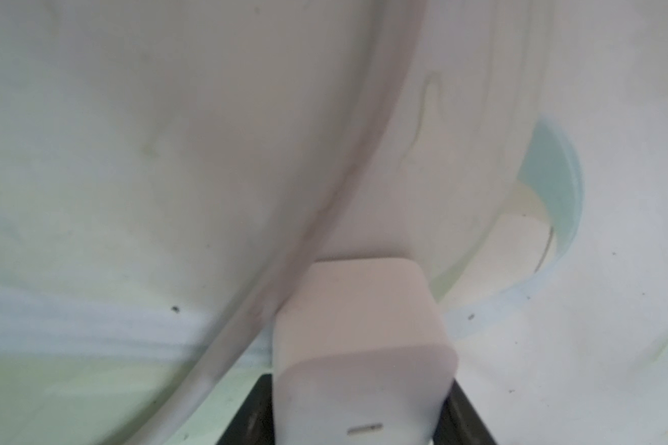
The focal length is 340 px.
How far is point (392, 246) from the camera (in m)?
0.091
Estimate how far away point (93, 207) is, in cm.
6.3
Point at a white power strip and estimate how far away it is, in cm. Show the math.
Position in the image: (355, 323)
Edge pixels: (273, 386), (451, 386)
Size in the image = 451 - 273 = 178 px
Actual size ~ 4.0 cm
Distance = focal length * actual size / size in the image = 340 * 4.0 / 178 = 7.6 cm
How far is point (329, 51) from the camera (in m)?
0.062
